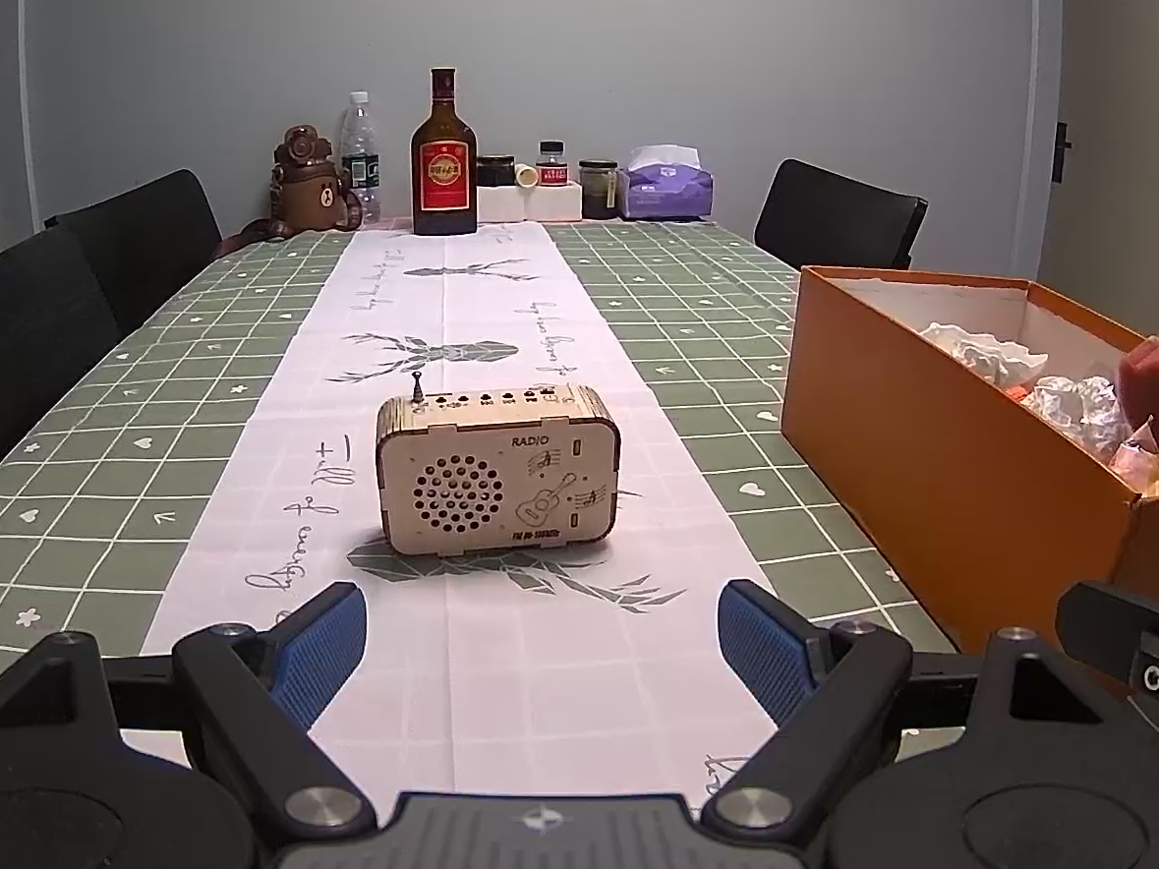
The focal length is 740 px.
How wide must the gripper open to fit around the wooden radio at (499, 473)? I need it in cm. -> Around 8 cm.
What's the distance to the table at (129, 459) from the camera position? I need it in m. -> Around 0.44 m.
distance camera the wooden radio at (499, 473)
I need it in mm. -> Around 345 mm.
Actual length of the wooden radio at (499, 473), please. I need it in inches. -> Around 5 in.
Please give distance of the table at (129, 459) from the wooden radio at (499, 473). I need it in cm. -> Around 28 cm.
